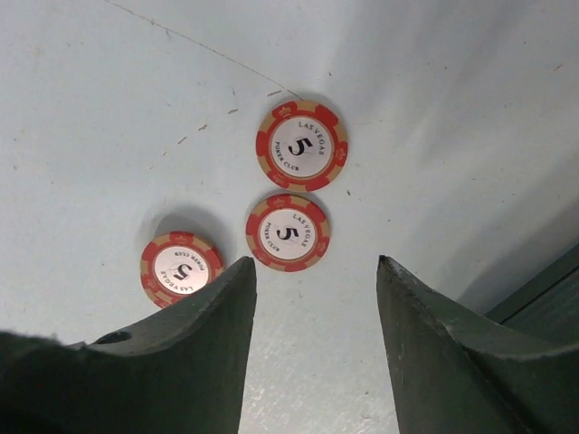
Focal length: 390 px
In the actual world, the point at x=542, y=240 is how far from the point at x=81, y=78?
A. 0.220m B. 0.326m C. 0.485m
A

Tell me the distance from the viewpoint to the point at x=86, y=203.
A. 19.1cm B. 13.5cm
A

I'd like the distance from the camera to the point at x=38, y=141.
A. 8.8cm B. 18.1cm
B

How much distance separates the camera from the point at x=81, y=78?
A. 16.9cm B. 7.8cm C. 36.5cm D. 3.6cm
A

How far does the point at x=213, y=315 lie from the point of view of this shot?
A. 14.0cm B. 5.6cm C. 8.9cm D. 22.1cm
C

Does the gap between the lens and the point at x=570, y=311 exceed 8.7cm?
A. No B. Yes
B

